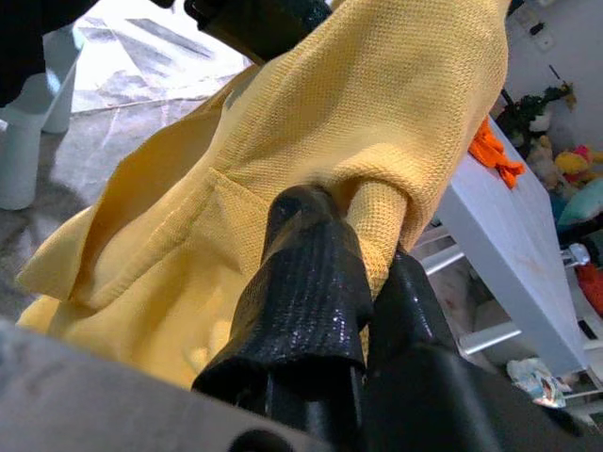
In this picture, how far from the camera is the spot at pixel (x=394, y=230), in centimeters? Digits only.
7.7
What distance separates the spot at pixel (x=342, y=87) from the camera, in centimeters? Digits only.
10.5
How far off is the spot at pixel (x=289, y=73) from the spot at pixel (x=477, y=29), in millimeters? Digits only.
48
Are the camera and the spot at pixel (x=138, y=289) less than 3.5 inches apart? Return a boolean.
False
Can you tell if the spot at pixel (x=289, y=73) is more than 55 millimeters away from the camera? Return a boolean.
True
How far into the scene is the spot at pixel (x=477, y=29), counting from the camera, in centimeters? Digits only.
8.7
